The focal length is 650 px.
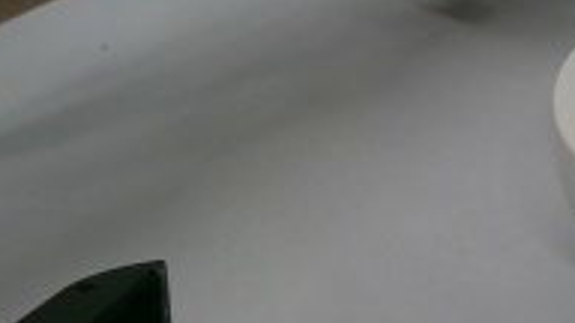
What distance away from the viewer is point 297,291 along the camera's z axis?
0.724ft

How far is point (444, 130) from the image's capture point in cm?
24.5

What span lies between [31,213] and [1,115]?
0.342 ft

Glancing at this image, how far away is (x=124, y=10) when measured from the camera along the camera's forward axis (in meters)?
0.442

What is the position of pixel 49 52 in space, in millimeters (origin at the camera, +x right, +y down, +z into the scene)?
(-140, -64, 439)

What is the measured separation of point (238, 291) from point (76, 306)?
0.149m

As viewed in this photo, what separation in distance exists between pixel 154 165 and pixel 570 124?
19.0 cm

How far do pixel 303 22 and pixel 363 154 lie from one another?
0.113 metres

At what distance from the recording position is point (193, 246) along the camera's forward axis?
0.847 ft

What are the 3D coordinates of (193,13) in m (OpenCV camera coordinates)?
(-0.051, -0.083, 0.400)

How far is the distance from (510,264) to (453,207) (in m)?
0.032

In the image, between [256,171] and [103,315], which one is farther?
[256,171]

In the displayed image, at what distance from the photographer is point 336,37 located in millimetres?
321

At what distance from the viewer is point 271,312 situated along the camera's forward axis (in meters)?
0.219

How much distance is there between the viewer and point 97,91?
37.9cm

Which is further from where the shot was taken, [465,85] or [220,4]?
[220,4]

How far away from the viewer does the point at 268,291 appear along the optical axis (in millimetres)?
226

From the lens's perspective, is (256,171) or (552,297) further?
(256,171)

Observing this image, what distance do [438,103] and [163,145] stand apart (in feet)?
0.428

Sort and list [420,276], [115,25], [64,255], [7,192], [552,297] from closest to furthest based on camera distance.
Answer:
[552,297] → [420,276] → [64,255] → [7,192] → [115,25]

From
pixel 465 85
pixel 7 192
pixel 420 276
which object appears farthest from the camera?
pixel 7 192

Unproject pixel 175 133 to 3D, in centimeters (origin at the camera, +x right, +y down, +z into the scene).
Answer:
(-5.0, -1.2, 31.9)

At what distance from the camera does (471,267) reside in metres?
0.196
